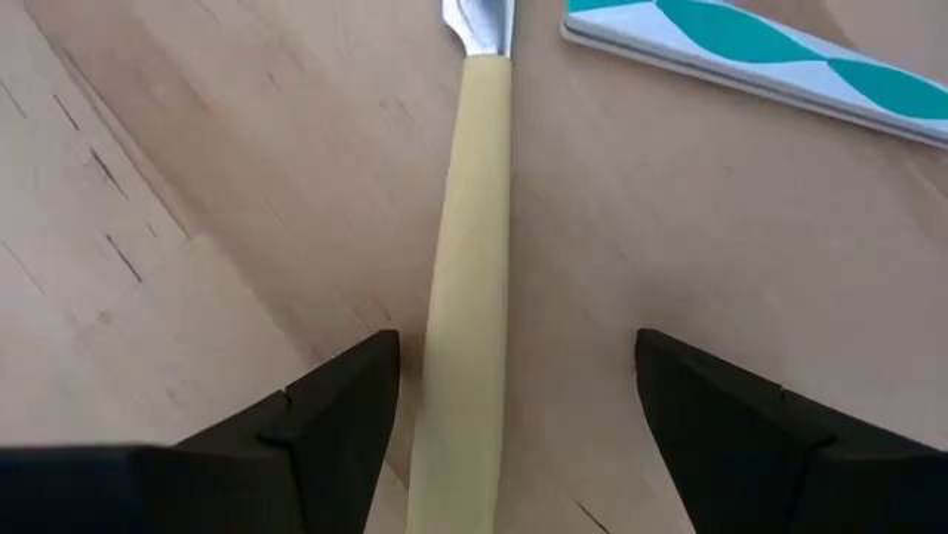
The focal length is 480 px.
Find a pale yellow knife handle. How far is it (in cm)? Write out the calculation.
Location: (459, 424)
Endpoints: (431, 293), (506, 299)
Apparent size = √((506 - 431)² + (299 - 293)²) = 75 px
Real size ≈ 1.6 cm
Depth = focal length · real size / apparent size = 480 · 1.6 / 75 = 10.2 cm
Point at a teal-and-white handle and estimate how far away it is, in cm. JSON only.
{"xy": [702, 37], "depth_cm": 9.4}
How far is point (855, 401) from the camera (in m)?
0.105
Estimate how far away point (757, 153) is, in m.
0.102
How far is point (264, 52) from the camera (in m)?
0.108
